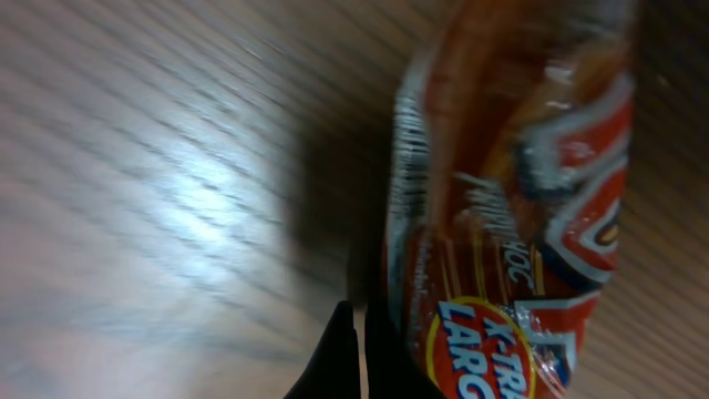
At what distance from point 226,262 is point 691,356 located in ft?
0.493

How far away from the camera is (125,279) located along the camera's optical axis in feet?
0.319

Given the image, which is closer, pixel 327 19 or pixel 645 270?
pixel 327 19

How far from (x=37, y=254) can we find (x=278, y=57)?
0.082m

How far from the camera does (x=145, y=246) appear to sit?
0.094 m

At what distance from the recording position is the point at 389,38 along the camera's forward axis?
0.250 ft

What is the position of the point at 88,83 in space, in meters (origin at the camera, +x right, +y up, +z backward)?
(-0.057, 0.025, -0.077)

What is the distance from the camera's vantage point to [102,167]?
85mm

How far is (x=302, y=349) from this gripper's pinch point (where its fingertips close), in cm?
2.4

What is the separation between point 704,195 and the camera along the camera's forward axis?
0.094 meters

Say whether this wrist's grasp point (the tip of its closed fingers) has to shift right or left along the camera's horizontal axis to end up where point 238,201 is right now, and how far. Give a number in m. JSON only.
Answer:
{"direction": "left", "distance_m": 0.028}

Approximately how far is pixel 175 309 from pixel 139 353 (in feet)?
0.069

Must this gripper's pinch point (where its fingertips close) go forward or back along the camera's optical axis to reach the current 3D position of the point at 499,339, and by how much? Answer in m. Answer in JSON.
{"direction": "back", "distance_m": 0.019}

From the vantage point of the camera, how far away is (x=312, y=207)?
0.091 meters

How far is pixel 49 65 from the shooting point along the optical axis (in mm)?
75

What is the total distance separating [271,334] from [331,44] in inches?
3.21

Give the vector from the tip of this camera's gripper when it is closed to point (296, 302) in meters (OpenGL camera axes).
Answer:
(-0.015, 0.005, -0.007)

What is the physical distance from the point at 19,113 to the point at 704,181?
0.166m

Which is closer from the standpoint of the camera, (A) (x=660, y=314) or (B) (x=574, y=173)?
(B) (x=574, y=173)

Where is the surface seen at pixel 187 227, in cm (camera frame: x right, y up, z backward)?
(-4.2, -0.8, -9.2)

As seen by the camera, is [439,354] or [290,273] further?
[290,273]

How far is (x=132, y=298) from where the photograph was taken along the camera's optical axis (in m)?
0.100

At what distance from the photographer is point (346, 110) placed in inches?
3.22

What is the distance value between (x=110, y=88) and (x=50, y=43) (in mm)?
13

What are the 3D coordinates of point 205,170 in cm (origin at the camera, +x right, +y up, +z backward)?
(-3.5, 0.7, -8.6)
